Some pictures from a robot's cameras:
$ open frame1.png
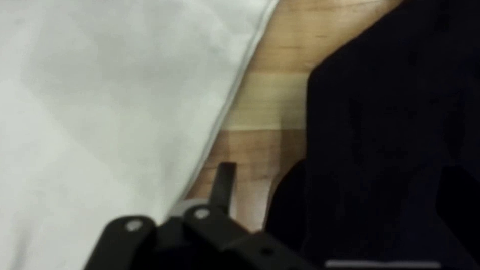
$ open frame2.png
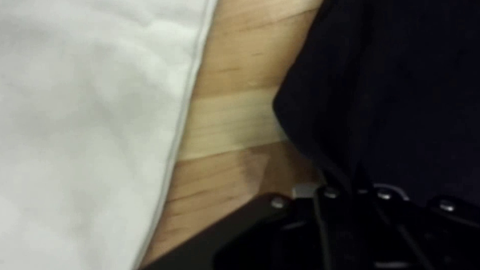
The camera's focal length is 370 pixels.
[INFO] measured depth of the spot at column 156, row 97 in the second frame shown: 16.1 centimetres.
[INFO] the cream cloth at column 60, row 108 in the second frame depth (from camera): 15.9 centimetres.
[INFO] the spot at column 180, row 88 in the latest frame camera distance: 16.3 centimetres.
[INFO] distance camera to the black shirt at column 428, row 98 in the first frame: 16.2 centimetres.
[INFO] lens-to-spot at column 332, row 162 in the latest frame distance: 15.0 centimetres.
